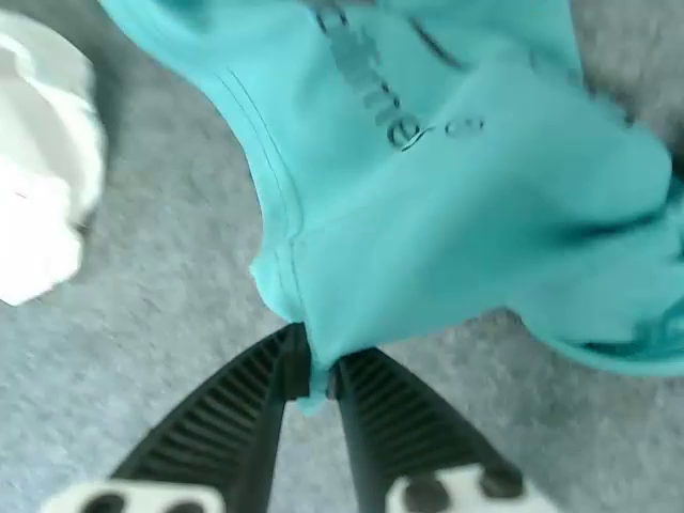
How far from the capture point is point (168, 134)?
0.225 meters

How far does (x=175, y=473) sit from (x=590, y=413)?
229 mm

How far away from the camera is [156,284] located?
24.0 centimetres

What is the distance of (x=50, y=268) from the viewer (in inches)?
9.16

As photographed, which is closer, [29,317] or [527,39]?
[527,39]

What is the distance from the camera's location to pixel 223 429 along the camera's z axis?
9.2 cm

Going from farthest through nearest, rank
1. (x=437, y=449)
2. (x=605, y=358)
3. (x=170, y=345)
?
(x=170, y=345), (x=605, y=358), (x=437, y=449)

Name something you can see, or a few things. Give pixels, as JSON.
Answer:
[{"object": "teal shirt", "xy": [449, 204]}]

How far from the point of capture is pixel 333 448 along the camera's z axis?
256 mm

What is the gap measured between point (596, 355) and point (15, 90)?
0.276 meters

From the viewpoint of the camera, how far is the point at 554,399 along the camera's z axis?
24.4 centimetres

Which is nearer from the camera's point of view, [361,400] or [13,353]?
[361,400]

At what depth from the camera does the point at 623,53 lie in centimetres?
20.9

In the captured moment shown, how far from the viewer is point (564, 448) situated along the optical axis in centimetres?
25.1

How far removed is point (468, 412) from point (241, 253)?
0.461 ft

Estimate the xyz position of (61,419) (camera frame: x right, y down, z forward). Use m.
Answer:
(-0.150, 0.087, 0.260)

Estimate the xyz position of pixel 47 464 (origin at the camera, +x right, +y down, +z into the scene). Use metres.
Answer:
(-0.163, 0.114, 0.267)

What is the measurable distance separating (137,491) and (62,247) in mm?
187
